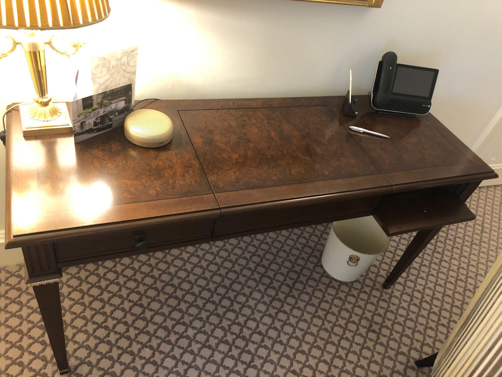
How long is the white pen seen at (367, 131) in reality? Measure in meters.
Roughly 0.14 m at its longest.

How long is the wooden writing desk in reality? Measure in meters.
Roughly 1.34 m at its longest.

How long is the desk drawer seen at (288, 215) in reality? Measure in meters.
Roughly 0.49 m at its longest.

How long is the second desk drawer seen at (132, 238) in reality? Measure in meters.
Roughly 0.41 m at its longest.

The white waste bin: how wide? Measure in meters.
Approximately 0.28 m.

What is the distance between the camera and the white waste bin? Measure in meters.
Estimated at 2.12 m.

